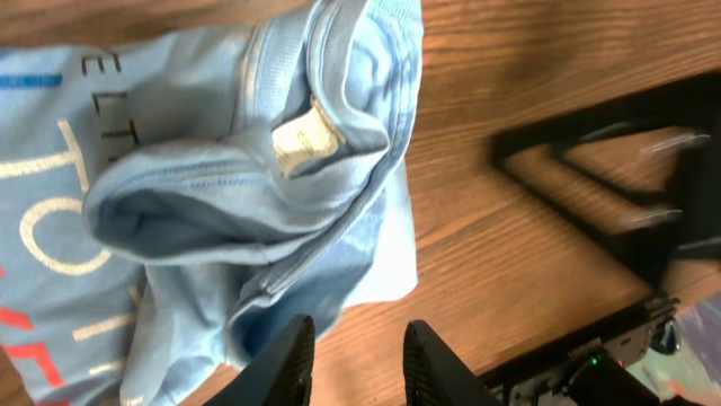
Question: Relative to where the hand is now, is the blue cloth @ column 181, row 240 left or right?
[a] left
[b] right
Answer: a

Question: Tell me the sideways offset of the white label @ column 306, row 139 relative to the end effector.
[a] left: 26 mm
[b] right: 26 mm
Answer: a

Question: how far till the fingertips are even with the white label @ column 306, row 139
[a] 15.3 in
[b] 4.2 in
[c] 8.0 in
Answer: b

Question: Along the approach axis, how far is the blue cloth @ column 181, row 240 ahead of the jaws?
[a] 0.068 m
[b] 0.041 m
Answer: a

